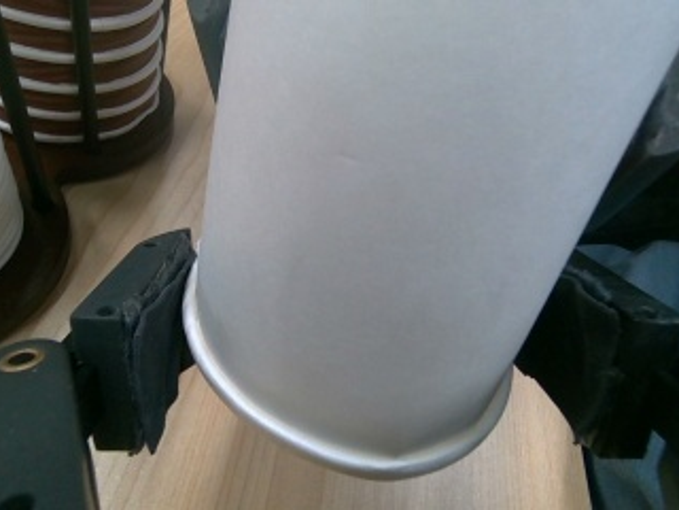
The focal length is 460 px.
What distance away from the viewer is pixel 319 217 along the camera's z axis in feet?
0.187

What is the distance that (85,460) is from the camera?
0.050 m

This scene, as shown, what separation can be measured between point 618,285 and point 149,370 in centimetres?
7.8

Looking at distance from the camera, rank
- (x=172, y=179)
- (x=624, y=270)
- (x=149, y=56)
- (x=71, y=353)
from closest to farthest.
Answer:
(x=71, y=353) < (x=149, y=56) < (x=172, y=179) < (x=624, y=270)

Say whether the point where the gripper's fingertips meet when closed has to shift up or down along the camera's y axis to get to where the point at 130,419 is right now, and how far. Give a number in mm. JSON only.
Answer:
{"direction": "down", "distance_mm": 18}

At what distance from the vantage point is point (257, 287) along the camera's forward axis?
0.213ft

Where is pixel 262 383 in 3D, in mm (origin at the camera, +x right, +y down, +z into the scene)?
(-12, 20, 71)

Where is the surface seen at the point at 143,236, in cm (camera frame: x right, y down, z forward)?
(-9.0, -0.8, 20.4)

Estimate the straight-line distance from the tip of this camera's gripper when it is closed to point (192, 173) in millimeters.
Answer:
152

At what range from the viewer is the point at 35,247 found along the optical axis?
0.171 m

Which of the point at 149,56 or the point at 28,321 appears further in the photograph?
the point at 149,56

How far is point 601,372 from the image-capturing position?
7.4cm

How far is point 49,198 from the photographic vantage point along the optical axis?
0.591 feet

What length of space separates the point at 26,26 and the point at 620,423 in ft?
0.683

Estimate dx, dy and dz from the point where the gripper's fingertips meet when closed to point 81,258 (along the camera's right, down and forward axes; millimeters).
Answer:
(-110, -6, 74)

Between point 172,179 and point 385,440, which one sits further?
point 172,179

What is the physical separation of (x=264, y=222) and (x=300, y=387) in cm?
2.5

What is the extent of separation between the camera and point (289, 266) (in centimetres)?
6.1

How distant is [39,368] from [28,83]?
0.164 metres

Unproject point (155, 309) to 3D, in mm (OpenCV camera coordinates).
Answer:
(-30, 9, 73)

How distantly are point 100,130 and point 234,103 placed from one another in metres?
0.177

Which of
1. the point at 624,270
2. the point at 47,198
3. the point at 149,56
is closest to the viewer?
the point at 47,198

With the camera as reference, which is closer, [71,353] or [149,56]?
[71,353]

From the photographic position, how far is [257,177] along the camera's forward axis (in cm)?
5.9

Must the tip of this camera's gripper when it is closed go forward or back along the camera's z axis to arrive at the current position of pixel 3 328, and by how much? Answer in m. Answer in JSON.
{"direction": "forward", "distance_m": 0.041}

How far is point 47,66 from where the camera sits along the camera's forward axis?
17.0 cm
